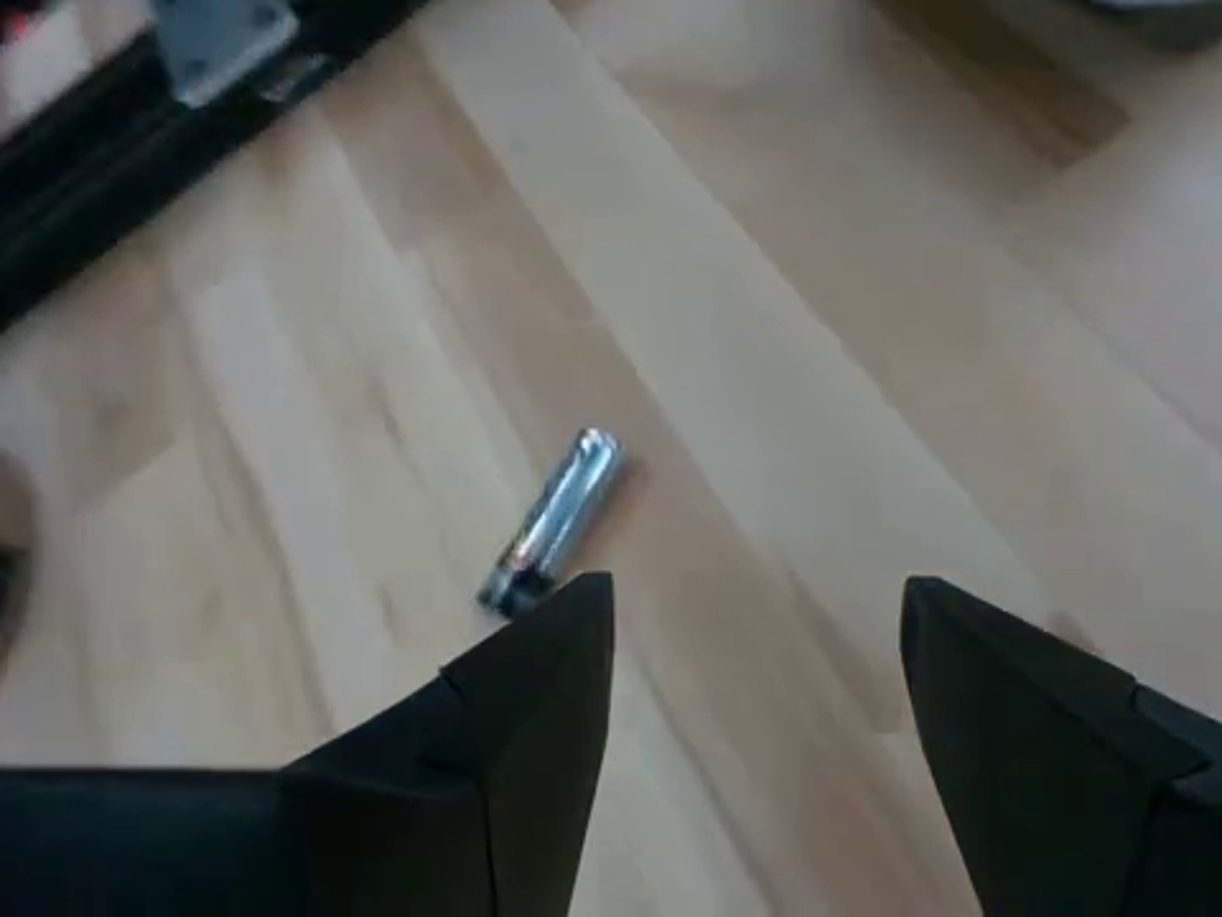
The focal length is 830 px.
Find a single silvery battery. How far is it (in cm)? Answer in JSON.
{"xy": [551, 520], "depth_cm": 19.6}
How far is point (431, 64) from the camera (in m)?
0.291
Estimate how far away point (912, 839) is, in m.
0.154
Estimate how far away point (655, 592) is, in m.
0.189
